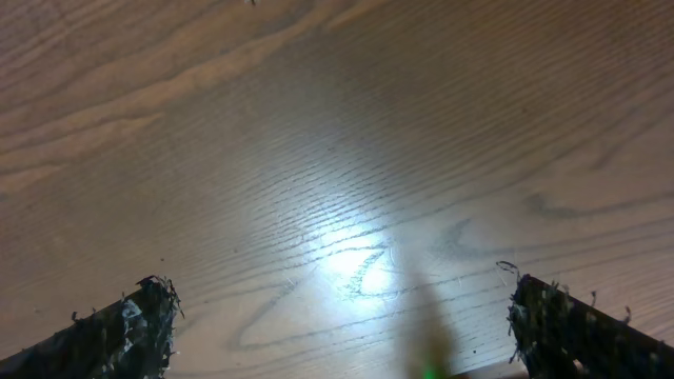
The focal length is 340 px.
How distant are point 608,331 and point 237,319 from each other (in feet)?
1.067

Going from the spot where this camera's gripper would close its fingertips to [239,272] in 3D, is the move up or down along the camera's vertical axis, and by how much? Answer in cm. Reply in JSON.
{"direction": "down", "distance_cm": 4.3}

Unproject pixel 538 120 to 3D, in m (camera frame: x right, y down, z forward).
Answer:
(0.154, -0.051, 0.255)

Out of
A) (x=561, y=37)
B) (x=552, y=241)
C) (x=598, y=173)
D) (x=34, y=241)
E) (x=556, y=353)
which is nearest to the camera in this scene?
(x=556, y=353)

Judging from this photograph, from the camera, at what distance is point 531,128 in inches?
10.13

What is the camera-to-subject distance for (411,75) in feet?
0.815

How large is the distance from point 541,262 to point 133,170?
35.9cm

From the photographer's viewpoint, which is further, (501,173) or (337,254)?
(337,254)

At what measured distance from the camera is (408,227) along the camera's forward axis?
29.2 cm

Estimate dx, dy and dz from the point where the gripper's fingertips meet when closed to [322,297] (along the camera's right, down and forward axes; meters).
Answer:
(-0.010, 0.068, 0.226)

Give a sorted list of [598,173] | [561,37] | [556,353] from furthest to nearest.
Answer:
[598,173]
[561,37]
[556,353]

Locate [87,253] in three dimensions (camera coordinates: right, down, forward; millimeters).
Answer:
(-230, 61, 316)

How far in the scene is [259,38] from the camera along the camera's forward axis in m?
0.245

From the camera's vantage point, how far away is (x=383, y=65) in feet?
0.811

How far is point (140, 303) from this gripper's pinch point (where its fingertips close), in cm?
4.9

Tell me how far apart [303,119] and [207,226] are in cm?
12.9

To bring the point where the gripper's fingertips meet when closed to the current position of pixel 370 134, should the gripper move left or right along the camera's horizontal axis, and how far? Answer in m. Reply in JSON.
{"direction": "right", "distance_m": 0.028}

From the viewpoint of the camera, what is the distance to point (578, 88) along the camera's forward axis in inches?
9.67

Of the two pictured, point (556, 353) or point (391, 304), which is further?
point (391, 304)

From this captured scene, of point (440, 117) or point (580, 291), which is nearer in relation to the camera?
point (440, 117)

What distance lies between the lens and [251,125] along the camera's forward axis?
267 mm

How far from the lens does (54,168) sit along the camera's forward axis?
28.9cm

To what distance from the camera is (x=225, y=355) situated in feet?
1.155

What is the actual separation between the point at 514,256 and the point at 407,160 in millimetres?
131

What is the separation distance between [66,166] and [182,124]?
0.371ft

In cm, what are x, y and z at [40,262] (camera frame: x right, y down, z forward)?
(-28.0, 7.1, 32.3)

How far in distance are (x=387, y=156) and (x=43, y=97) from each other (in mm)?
276
